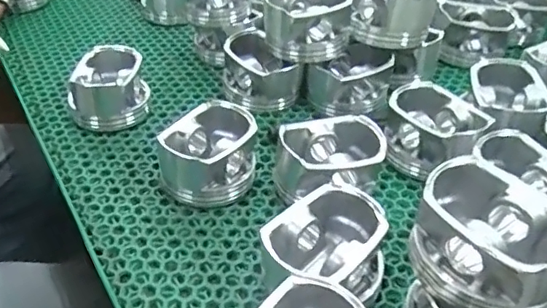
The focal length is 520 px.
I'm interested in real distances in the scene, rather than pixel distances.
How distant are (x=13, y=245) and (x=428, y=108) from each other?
0.655 meters

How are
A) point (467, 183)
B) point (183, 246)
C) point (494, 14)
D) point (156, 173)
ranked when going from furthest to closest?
point (494, 14), point (156, 173), point (183, 246), point (467, 183)

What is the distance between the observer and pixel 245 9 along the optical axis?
0.526m

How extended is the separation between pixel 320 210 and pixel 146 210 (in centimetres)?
13.3

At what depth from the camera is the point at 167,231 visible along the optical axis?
1.226 ft

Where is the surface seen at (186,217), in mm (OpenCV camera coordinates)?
(-66, 48, 385)

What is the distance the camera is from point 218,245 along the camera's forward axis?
1.198 ft

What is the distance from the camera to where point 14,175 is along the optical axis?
693 mm

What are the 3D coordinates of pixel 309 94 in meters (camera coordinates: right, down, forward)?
(0.033, -0.056, 0.492)

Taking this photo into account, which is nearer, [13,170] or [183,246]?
[183,246]

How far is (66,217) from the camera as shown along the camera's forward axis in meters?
0.783

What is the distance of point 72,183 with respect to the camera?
1.326 feet

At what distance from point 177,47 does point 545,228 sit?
1.400 feet

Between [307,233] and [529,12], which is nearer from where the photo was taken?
[307,233]

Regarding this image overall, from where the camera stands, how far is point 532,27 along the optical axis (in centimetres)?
60.8

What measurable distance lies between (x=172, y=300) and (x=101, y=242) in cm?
7.2

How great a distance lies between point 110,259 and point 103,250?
1.0cm

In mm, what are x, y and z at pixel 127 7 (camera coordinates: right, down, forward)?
(-188, -189, 649)

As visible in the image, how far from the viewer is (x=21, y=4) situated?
0.615 metres

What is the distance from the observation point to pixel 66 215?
2.562 ft

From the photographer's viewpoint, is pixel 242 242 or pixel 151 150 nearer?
pixel 242 242

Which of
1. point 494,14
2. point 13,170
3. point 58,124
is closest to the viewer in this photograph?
point 58,124

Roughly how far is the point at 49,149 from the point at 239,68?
188 millimetres
